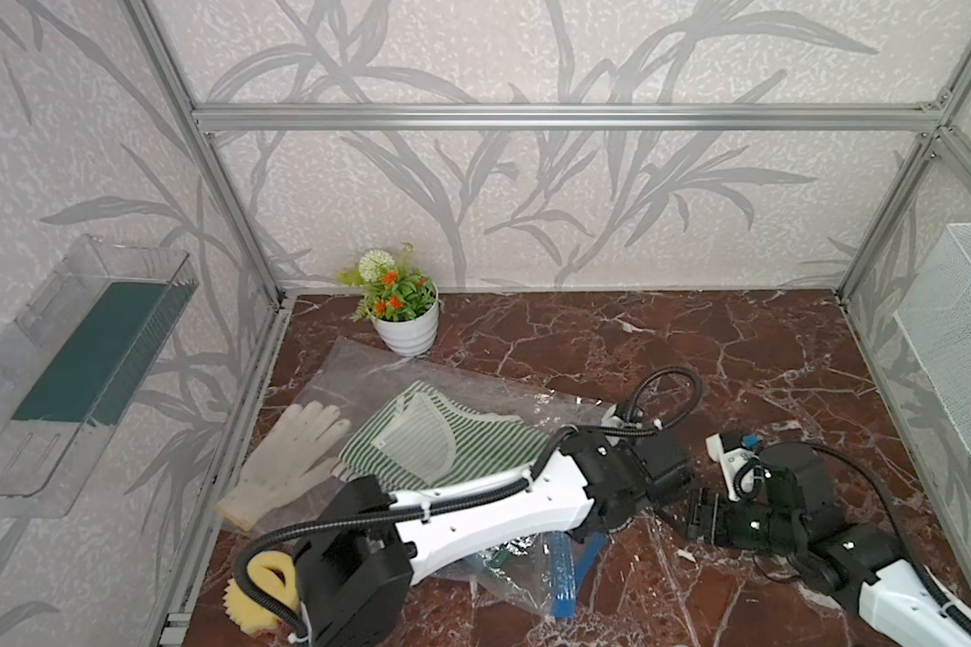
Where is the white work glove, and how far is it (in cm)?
(303, 433), 101.6 cm
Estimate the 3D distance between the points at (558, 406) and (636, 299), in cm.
35.9
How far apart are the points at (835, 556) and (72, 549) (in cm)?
88.3
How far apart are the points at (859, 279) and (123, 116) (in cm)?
129.8
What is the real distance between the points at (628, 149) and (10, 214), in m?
0.845
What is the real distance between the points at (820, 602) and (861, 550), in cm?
31.8
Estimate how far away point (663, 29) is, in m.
0.885
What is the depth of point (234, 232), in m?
1.106
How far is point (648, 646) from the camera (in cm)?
81.4
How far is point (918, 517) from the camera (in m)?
0.933
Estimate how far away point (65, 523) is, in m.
0.734
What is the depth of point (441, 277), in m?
1.246
